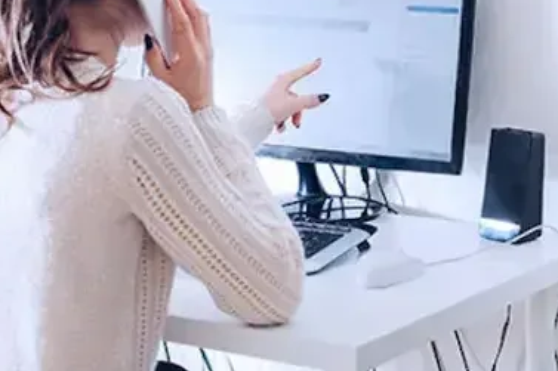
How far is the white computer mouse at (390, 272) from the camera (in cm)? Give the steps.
Edge pixels: (362, 272), (425, 267)
Physical size ≈ 8.0 cm
Apparent size = √((425 - 362)² + (272 - 267)²) = 63 px
Focal length ≈ 1740 px
Depth = focal length × physical size / apparent size = 1740 × 8.0 / 63 = 221.0 cm
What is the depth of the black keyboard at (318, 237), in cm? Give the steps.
Edge pixels: (296, 229), (349, 229)
Physical size ≈ 7.4 cm
Apparent size = 349 - 296 = 53 px
Depth = focal length × physical size / apparent size = 1740 × 7.4 / 53 = 242.9 cm
